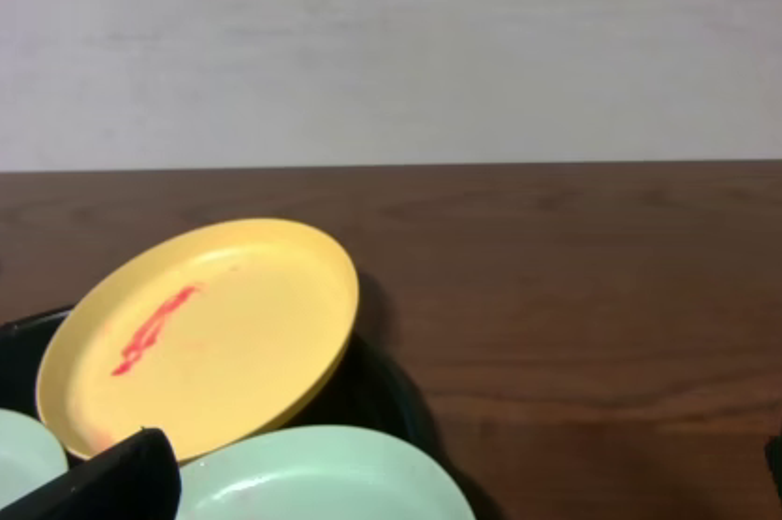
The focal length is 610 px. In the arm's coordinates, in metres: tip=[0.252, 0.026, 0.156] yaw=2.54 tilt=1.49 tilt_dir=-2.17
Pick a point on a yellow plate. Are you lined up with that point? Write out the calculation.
Yellow plate: at (202, 333)
Spot straight below the gripper: below the image
Error right in the image ≈ -0.161 m
Error up in the image ≈ 0.222 m
Image right, in the arm's axes = (cos(yaw), sin(yaw)) = (cos(2.54), sin(2.54)) = (-0.824, 0.566)
Image up, in the arm's axes = (-sin(yaw), cos(yaw)) = (-0.566, -0.824)
Move = error right × image right + error up × image up = -0.161 × (-0.824, 0.566) + 0.222 × (-0.566, -0.824) = (0.007, -0.274) m
Target = tip + move = (0.252, 0.026) + (0.007, -0.274) = (0.259, -0.248) m
Length of the move = √(0.007² + (-0.274)²) = 0.274 m
Lined up (within 0.02 m)? 0.274 ≥ 0.02, so no
